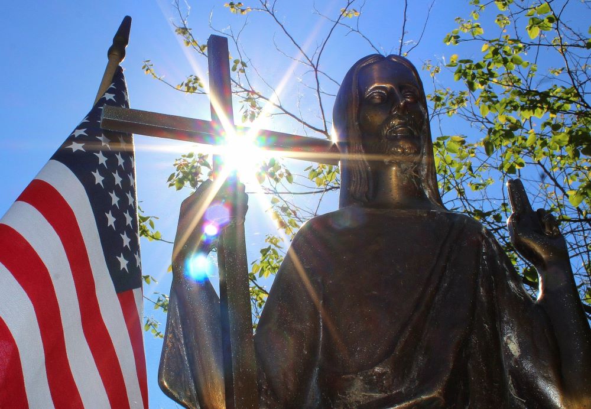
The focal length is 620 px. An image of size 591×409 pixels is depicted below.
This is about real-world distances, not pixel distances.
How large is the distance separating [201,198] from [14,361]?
1.16 meters

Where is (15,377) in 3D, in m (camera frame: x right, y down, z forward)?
(-1.20, 0.74, 2.65)

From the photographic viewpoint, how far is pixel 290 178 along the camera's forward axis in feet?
26.1

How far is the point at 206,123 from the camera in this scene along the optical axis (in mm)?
2533

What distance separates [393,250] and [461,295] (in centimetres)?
31

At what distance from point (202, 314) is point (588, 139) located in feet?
17.8

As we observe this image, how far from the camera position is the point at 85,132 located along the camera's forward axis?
362 cm

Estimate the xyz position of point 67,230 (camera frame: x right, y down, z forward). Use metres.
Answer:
(-1.19, 0.13, 3.20)

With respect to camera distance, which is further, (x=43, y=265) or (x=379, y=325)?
(x=43, y=265)

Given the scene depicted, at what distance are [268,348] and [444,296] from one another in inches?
26.0

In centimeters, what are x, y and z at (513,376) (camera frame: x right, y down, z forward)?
(75, 59, 212)

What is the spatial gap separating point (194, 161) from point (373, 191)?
587 centimetres

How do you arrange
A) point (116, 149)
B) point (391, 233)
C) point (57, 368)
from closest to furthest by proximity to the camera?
point (391, 233) → point (57, 368) → point (116, 149)

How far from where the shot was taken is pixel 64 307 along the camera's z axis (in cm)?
301

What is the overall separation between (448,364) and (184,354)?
35.0 inches

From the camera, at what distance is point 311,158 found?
2797mm

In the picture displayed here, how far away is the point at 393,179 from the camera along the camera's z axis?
2.69 meters

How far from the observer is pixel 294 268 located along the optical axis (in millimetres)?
2416

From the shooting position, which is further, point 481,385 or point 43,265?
point 43,265

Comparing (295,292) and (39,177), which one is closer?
(295,292)

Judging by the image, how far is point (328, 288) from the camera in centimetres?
231

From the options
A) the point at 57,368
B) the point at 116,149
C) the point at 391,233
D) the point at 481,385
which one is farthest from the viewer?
the point at 116,149

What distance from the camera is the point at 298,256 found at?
246 centimetres
